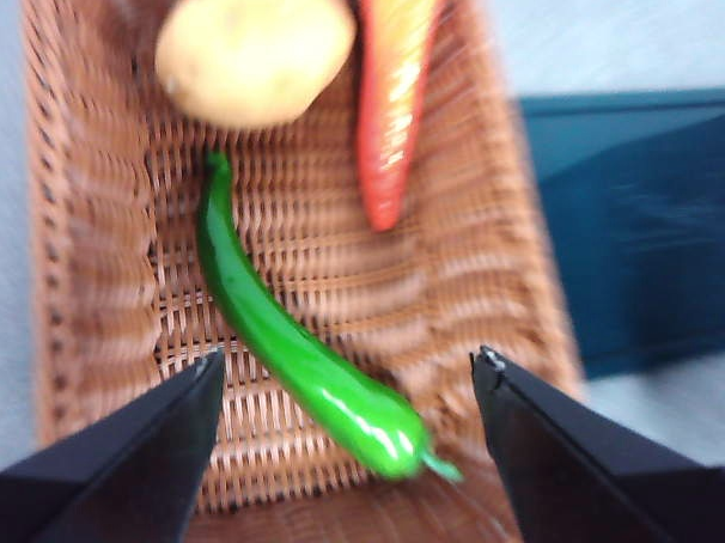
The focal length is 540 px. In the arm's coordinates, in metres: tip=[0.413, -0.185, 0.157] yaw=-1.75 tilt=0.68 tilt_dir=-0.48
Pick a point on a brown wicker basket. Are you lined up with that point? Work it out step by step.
Brown wicker basket: at (407, 298)
Going straight down, the gripper lands at: (295, 400)
Error right in the image ≈ 0.057 m
Error up in the image ≈ 0.049 m
Image right, in the arm's axes = (cos(yaw), sin(yaw)) = (cos(-1.75), sin(-1.75)) = (-0.178, -0.984)
Image up, in the arm's axes = (-sin(yaw), cos(yaw)) = (0.984, -0.178)
Move = error right × image right + error up × image up = 0.057 × (-0.178, -0.984) + 0.049 × (0.984, -0.178) = (0.038, -0.065) m
New position = tip + move = (0.413, -0.185) + (0.038, -0.065) = (0.451, -0.250) m
Length of the move = √(0.038² + (-0.065)²) = 0.075 m
Lined up (within 0.02 m)? 0.075 ≥ 0.02, so no
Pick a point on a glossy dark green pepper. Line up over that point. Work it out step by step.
Glossy dark green pepper: at (370, 420)
Going straight down, the gripper lands at: (295, 400)
Error right in the image ≈ 0.029 m
Error up in the image ≈ -0.008 m
Image right, in the arm's axes = (cos(yaw), sin(yaw)) = (cos(-1.75), sin(-1.75)) = (-0.178, -0.984)
Image up, in the arm's axes = (-sin(yaw), cos(yaw)) = (0.984, -0.178)
Move = error right × image right + error up × image up = 0.029 × (-0.178, -0.984) + (-0.008) × (0.984, -0.178) = (-0.013, -0.027) m
New position = tip + move = (0.413, -0.185) + (-0.013, -0.027) = (0.400, -0.212) m
Length of the move = √((-0.013)² + (-0.027)²) = 0.030 m
Lined up already (within 0.02 m)? 0.030 ≥ 0.02, so no
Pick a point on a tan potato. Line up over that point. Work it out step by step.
Tan potato: at (250, 46)
Going straight down, the gripper lands at: (295, 400)
Error right in the image ≈ -0.026 m
Error up in the image ≈ 0.136 m
Image right, in the arm's axes = (cos(yaw), sin(yaw)) = (cos(-1.75), sin(-1.75)) = (-0.178, -0.984)
Image up, in the arm's axes = (-sin(yaw), cos(yaw)) = (0.984, -0.178)
Move = error right × image right + error up × image up = -0.026 × (-0.178, -0.984) + 0.136 × (0.984, -0.178) = (0.138, 0.001) m
New position = tip + move = (0.413, -0.185) + (0.138, 0.001) = (0.551, -0.184) m
Length of the move = √(0.138² + 0.001²) = 0.138 m
Lined up already (within 0.02 m)? 0.138 ≥ 0.02, so no
